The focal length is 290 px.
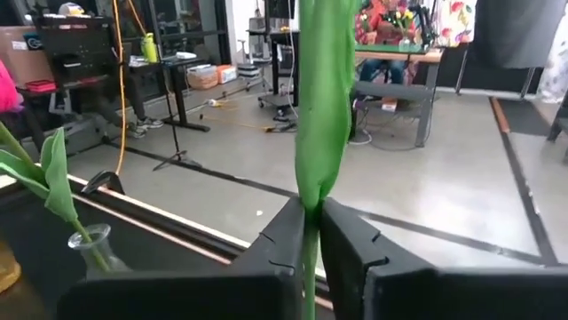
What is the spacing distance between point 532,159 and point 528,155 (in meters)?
0.087

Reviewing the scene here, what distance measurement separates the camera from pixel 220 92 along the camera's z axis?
471.1 centimetres

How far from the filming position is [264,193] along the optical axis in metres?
2.189

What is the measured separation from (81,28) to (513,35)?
4.657m

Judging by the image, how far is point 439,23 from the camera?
3718 millimetres

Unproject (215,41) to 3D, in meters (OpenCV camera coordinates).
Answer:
(-1.389, -2.234, 5.357)

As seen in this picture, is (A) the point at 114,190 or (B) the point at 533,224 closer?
(A) the point at 114,190

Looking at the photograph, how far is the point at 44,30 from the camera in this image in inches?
72.50

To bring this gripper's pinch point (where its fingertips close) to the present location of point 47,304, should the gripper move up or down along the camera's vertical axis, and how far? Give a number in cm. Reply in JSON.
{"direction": "down", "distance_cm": 17.0}

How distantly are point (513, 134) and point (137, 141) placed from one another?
405.2 cm

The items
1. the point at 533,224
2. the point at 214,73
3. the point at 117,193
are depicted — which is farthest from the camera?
the point at 214,73

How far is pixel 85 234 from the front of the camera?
27.7 cm

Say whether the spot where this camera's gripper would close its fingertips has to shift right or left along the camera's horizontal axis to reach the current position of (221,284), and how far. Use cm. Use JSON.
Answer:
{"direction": "left", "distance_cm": 1.9}

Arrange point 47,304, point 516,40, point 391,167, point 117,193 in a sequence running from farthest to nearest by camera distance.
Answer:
point 516,40 > point 391,167 > point 117,193 > point 47,304

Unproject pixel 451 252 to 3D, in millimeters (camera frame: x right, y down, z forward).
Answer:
(914, 516, 1630)

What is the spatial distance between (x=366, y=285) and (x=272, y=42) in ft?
12.305

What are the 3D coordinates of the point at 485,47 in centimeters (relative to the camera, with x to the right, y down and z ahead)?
(260.4, -151.6, 381.3)

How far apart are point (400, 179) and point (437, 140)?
976 millimetres

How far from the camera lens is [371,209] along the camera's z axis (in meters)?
1.987

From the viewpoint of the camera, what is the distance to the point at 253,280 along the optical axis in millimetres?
36

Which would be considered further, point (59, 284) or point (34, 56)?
point (34, 56)

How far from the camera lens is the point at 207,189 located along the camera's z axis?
223.9 cm

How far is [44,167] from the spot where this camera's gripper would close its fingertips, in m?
0.210

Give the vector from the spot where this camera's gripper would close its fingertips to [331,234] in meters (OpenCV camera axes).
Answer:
(0.002, 0.003, -0.024)

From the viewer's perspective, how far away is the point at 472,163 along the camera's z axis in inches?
100.45

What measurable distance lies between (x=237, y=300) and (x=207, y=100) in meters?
4.607

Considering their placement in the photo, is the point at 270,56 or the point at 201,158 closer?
the point at 201,158
